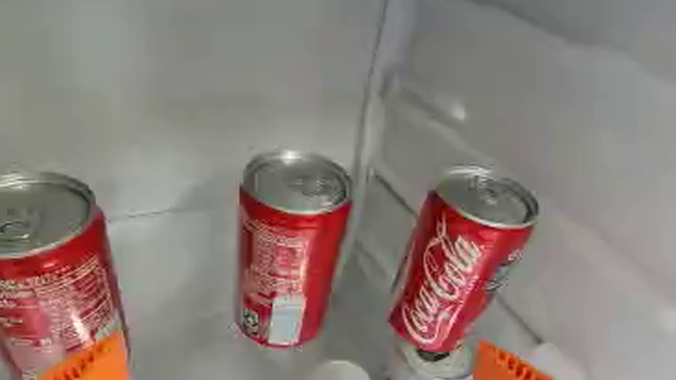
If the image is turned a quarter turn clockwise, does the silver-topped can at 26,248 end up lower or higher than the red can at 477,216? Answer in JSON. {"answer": "higher"}
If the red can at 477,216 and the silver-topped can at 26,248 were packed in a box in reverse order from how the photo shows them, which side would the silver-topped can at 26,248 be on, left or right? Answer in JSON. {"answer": "right"}
